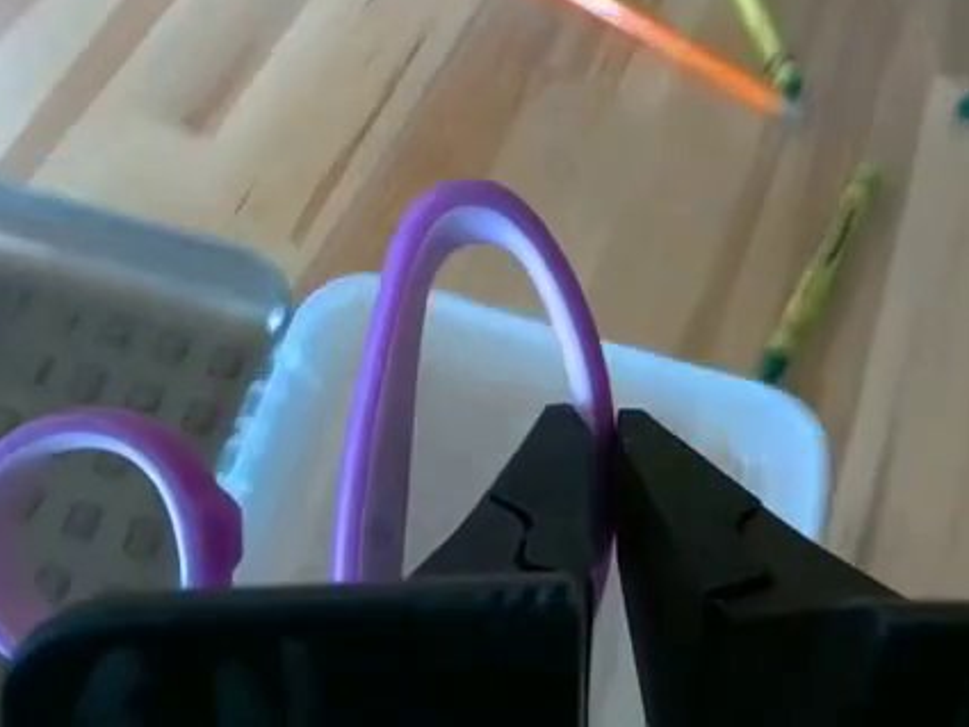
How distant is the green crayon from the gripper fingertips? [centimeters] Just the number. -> 15.5
